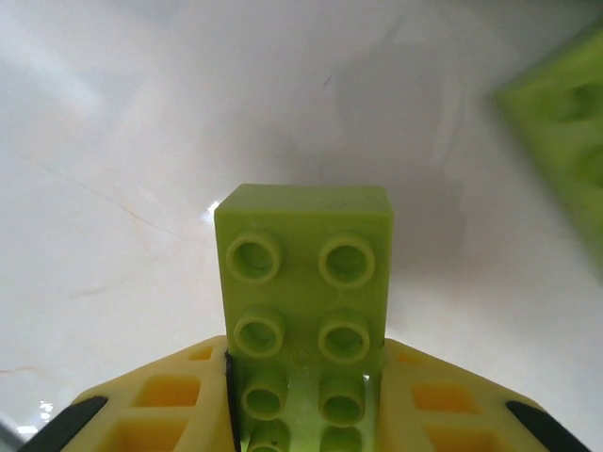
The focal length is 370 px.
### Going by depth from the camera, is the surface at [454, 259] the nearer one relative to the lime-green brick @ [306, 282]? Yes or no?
No

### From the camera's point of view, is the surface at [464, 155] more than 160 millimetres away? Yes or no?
No

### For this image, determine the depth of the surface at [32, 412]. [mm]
Approximately 167 millimetres

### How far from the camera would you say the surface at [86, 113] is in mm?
Approximately 112 millimetres

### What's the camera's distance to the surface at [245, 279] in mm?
Approximately 66 millimetres

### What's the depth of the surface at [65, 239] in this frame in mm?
Approximately 130 millimetres

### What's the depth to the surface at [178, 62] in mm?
Approximately 101 millimetres

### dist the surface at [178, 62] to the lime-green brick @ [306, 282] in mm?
Approximately 73 millimetres

